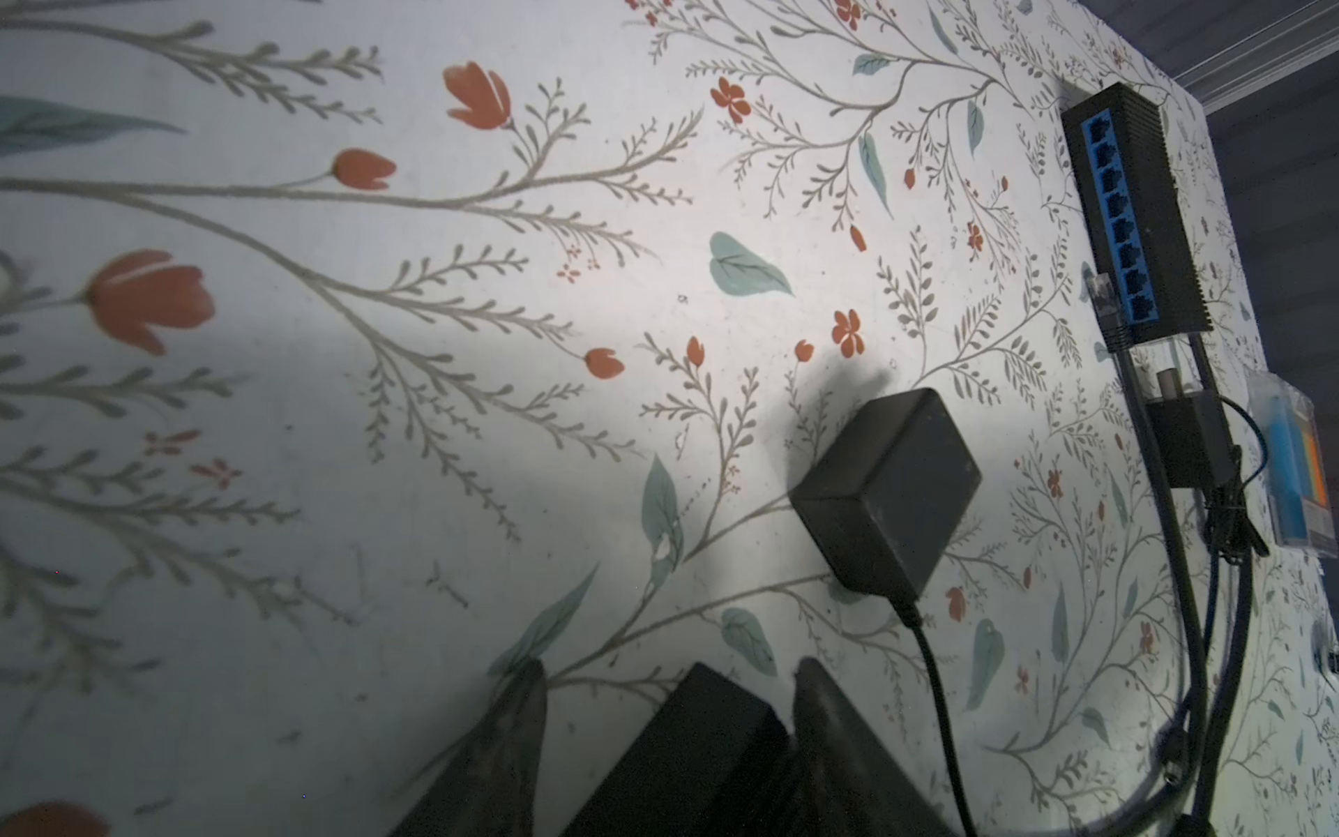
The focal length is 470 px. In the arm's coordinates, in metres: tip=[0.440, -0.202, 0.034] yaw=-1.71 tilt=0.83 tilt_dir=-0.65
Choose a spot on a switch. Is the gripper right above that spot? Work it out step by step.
Switch: pixel (689, 747)
Where the gripper would land: (630, 669)
Gap right in the image ~ 0.008 m
Gap up in the image ~ -0.012 m
Image right, in the arm's axes = (cos(yaw), sin(yaw)) = (cos(-1.71), sin(-1.71)) = (-0.139, -0.990)
Image up, in the arm's axes = (-sin(yaw), cos(yaw)) = (0.990, -0.139)
Move = gap right * image right + gap up * image up = 0.008 * (-0.139, -0.990) + (-0.012) * (0.990, -0.139) = (-0.013, -0.006) m
Target = tip + move = (0.440, -0.202) + (-0.013, -0.006) = (0.427, -0.208) m
Distance to move = sqrt((-0.013)**2 + (-0.006)**2) = 0.014 m
Lined up (within 0.02 m)? 0.014 < 0.02, so yes
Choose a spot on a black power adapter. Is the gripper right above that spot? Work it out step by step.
Black power adapter: pixel (888, 499)
Where the gripper would land: (630, 669)
Gap right in the image ~ 0.061 m
Gap up in the image ~ 0.037 m
Image right, in the arm's axes = (cos(yaw), sin(yaw)) = (cos(-1.71), sin(-1.71)) = (-0.139, -0.990)
Image up, in the arm's axes = (-sin(yaw), cos(yaw)) = (0.990, -0.139)
Move = gap right * image right + gap up * image up = 0.061 * (-0.139, -0.990) + 0.037 * (0.990, -0.139) = (0.028, -0.066) m
Target = tip + move = (0.440, -0.202) + (0.028, -0.066) = (0.468, -0.268) m
Distance to move = sqrt(0.028**2 + (-0.066)**2) = 0.072 m
Lined up (within 0.02 m)? 0.072 >= 0.02, so no
